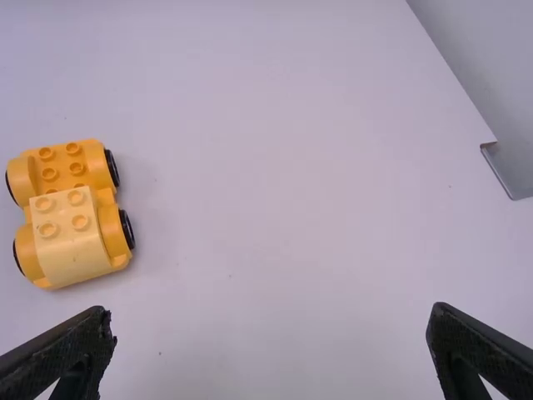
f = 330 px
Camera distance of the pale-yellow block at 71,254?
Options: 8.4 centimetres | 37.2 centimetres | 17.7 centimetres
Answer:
17.7 centimetres
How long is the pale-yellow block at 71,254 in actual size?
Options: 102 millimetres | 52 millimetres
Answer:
52 millimetres
